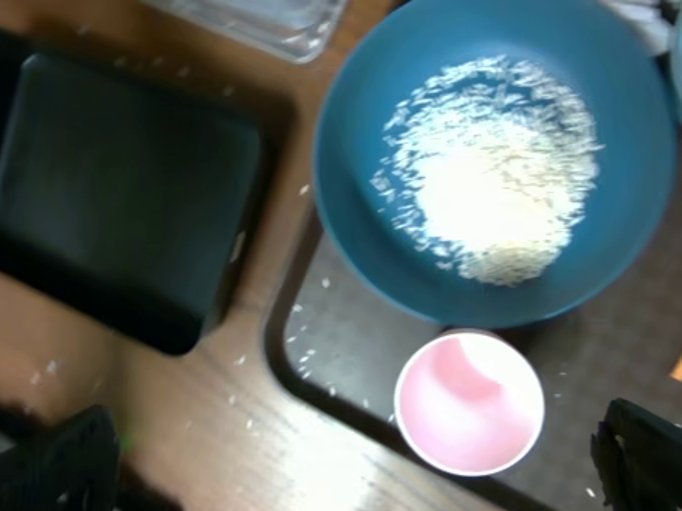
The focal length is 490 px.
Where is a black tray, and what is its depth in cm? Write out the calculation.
Position in the image: (99, 194)
Endpoints: (56, 296), (132, 77)
Apparent size = √((132 - 56)² + (296 - 77)²) = 232 px
Physical size ≈ 19.4 cm
Depth = focal length × physical size / apparent size = 490 × 19.4 / 232 = 41.0 cm
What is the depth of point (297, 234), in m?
0.363
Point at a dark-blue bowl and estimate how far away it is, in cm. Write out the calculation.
Position in the image: (565, 35)
Endpoints: (314, 164), (673, 164)
Apparent size = 673 - 314 = 359 px
Physical size ≈ 20.2 cm
Depth = focal length × physical size / apparent size = 490 × 20.2 / 359 = 27.6 cm
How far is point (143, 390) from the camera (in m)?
0.410
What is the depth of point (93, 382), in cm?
42.2
